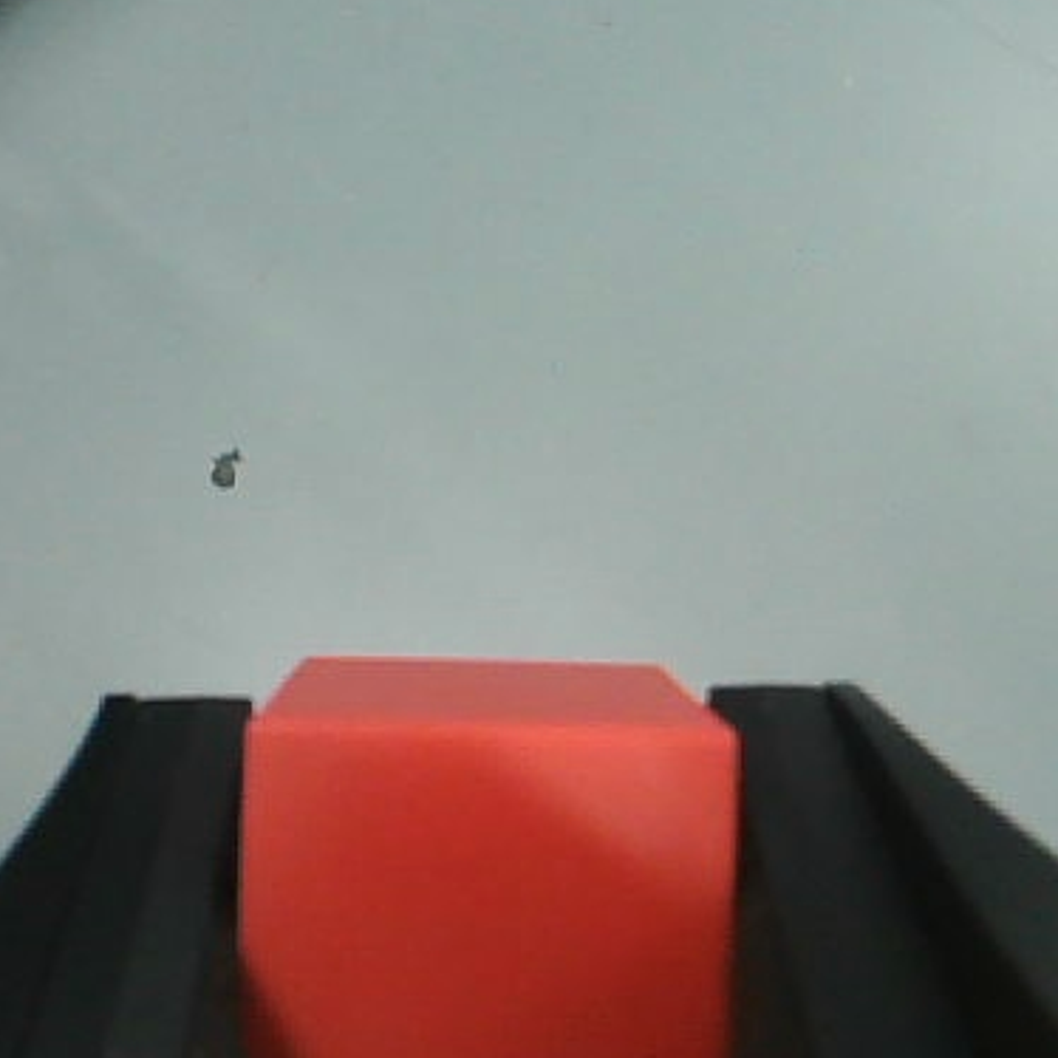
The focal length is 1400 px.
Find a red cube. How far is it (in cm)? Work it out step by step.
Position in the image: (490, 847)
Endpoints: (244, 895), (731, 895)
Apparent span = 731 - 244 = 487 px
Physical span ≈ 3.1 cm
Distance from the camera = focal length × physical span / apparent span = 1400 × 3.1 / 487 = 8.9 cm
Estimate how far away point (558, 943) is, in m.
0.091
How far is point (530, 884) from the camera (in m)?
0.091
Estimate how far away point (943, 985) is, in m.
0.078
